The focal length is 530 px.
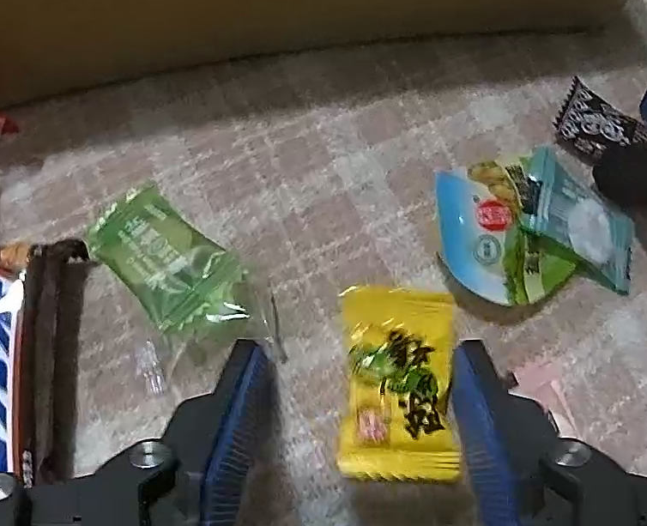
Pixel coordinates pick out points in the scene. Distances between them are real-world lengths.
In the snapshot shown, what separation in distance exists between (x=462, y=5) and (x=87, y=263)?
13.2 centimetres

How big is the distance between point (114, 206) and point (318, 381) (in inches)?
2.82

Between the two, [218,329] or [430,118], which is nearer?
[218,329]

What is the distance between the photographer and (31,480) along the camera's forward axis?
9.9 cm

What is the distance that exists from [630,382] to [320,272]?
93 mm

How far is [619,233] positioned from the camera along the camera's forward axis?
0.141m

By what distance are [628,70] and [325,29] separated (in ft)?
0.388

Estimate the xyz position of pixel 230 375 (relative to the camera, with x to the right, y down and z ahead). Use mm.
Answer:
(-20, 24, 108)

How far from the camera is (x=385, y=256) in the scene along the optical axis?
0.454 feet

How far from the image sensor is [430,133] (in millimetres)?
151

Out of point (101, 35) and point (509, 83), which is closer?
point (101, 35)

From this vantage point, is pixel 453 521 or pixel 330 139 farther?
pixel 330 139

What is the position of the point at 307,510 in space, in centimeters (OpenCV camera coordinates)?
(-0.4, 5.9, 11.6)

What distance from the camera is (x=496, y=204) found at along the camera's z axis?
0.405ft

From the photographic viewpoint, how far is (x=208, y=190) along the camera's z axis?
140mm

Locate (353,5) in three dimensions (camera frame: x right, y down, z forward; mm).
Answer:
(8, -72, 136)

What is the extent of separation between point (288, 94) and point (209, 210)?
43 millimetres

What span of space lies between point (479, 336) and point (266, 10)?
0.340 feet

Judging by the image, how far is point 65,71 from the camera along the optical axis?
133 millimetres

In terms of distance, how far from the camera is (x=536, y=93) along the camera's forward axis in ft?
0.522

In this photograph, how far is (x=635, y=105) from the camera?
0.162 metres
